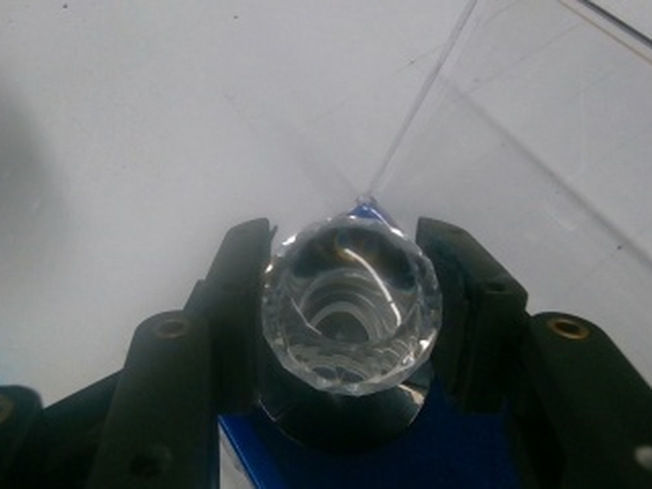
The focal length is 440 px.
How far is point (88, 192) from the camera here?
0.598 feet

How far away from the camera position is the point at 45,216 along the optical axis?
0.581 ft

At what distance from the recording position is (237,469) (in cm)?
13.7

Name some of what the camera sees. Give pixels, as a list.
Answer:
- faceted clear glass stopper (349, 306)

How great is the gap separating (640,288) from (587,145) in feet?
0.21

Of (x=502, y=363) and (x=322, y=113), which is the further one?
(x=322, y=113)

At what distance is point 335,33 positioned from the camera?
0.22 meters

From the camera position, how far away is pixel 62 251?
0.559 feet

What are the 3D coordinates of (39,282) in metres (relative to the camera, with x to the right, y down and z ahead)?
(-0.111, 0.015, 0.165)

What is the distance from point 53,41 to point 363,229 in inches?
8.75

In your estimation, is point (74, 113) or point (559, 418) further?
point (74, 113)

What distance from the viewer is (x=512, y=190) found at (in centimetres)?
18.2

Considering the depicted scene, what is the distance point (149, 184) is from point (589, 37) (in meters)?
0.22

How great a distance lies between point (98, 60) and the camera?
215 millimetres

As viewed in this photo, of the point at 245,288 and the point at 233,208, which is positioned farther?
the point at 233,208

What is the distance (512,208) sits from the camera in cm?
17.8

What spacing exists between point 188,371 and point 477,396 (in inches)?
2.07

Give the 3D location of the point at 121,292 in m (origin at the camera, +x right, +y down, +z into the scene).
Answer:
(-0.077, 0.018, 0.163)
